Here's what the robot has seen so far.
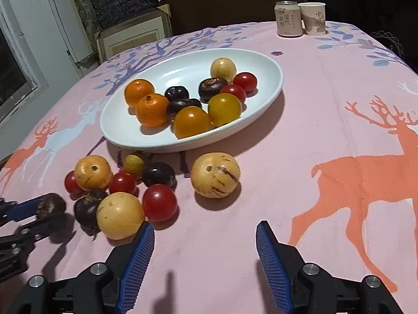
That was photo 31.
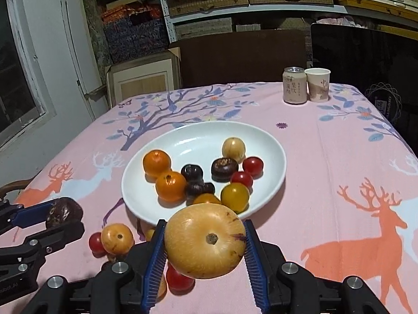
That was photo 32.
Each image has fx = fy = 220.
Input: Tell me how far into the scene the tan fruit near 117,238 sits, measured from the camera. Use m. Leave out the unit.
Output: 0.255
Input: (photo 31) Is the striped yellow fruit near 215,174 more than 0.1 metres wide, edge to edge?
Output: No
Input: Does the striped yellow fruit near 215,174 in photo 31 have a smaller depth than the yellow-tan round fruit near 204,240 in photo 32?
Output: No
